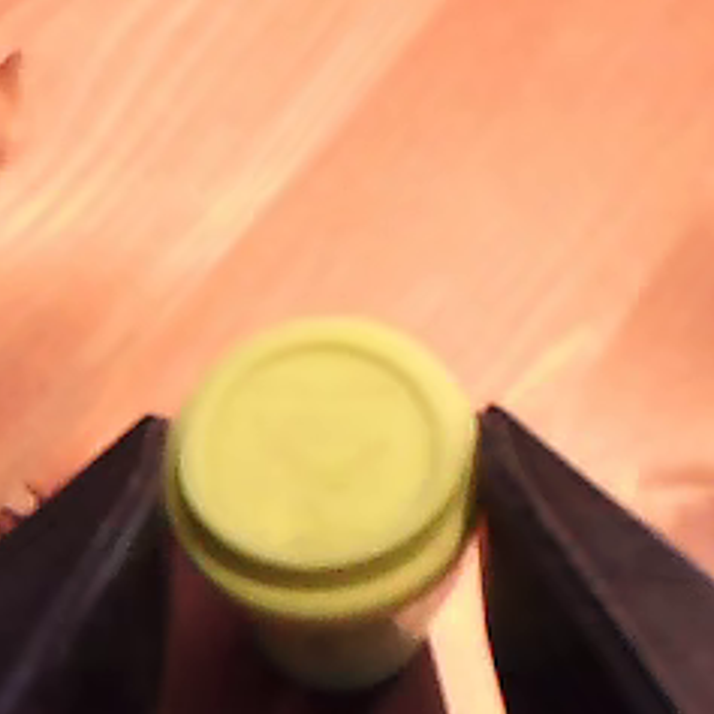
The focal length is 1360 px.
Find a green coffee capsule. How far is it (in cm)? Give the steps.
Location: (320, 480)
Opposite edges: (230, 356), (431, 604)
Size in pixels = sqrt((431 - 230)**2 + (604 - 356)**2) = 319 px
Real size ~ 2.9 cm
Depth = focal length * real size / size in pixels = 1360 * 2.9 / 319 = 12.4 cm
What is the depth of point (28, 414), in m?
0.17
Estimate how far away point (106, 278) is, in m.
0.18
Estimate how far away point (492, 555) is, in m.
0.12
